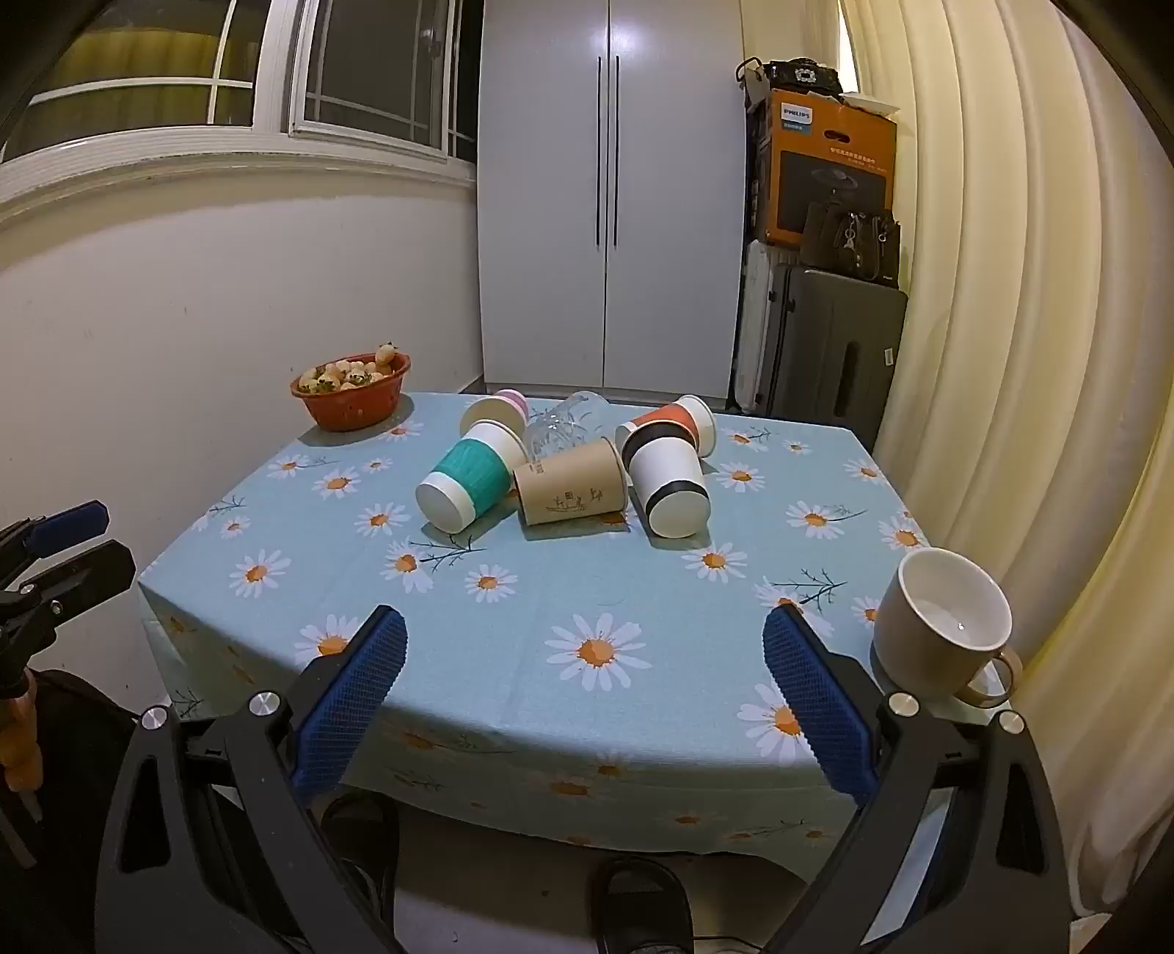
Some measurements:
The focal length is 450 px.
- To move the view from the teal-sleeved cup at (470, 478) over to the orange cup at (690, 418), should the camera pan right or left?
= right
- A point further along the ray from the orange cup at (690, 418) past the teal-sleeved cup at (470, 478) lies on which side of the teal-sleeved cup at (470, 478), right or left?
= left
